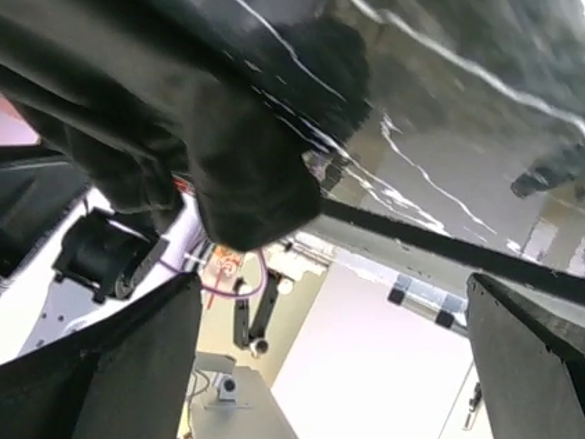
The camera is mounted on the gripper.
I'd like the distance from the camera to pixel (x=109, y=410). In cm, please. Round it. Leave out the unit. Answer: 9
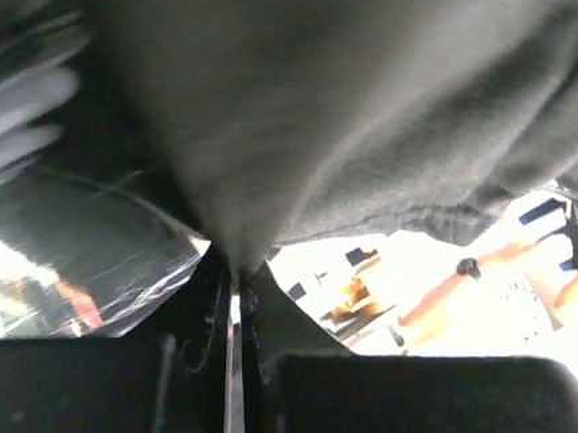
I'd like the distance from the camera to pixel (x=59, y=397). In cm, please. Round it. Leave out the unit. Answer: 3
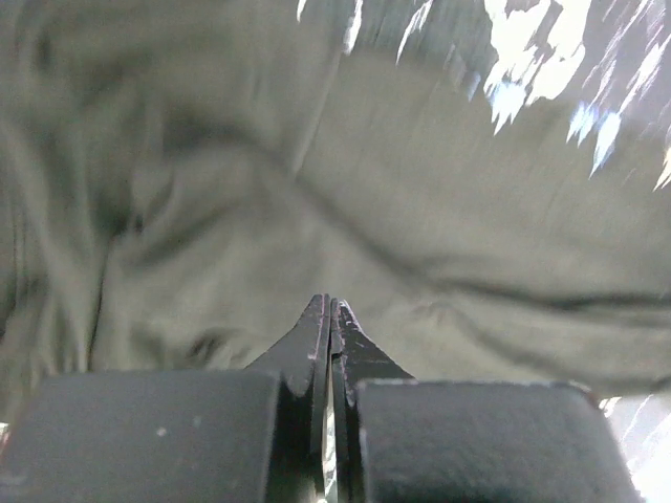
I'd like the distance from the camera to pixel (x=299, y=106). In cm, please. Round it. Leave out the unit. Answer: 20
